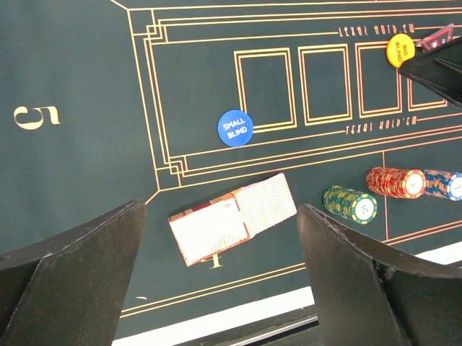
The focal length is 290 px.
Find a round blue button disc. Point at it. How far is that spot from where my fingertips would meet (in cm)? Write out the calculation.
Where the fingertips would meet: pixel (219, 208), depth ~ 14.9 cm
Round blue button disc: pixel (234, 124), depth ~ 37.5 cm
Ahead = object depth - fingertip depth = 37.5 - 14.9 = 22.6 cm
Right of the fingertips ~ 1.2 cm
Down from the fingertips ~ -8.6 cm
Distance = sqrt(ahead**2 + right**2 + down**2) = sqrt(22.6**2 + 1.2**2 + (-8.6)**2) = 24.2 cm
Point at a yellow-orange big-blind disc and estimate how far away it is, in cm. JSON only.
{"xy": [400, 48], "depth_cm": 42.3}
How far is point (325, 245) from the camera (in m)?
0.11
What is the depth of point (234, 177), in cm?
38.8
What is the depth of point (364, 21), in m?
0.41
